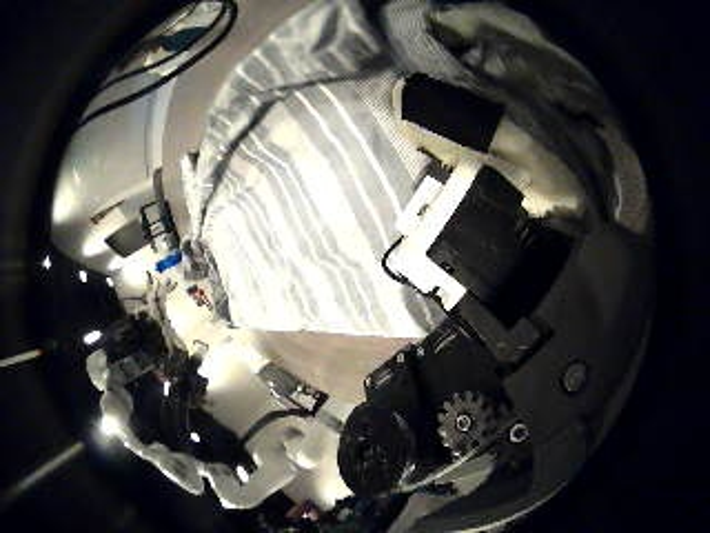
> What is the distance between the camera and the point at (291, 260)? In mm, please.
163 millimeters
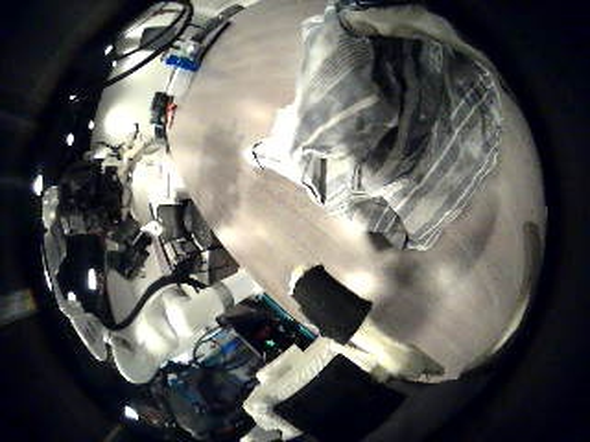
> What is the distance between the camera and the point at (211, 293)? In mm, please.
354 millimeters
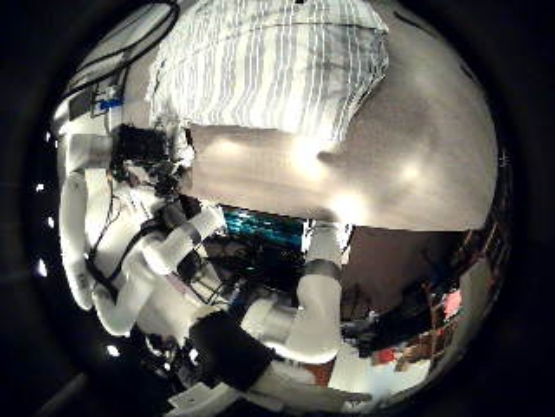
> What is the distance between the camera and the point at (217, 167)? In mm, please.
312 millimeters
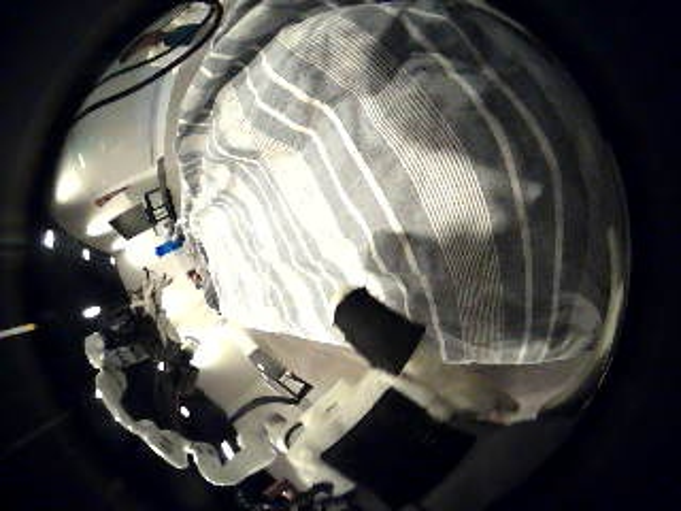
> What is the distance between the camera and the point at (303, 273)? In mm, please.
124 millimeters
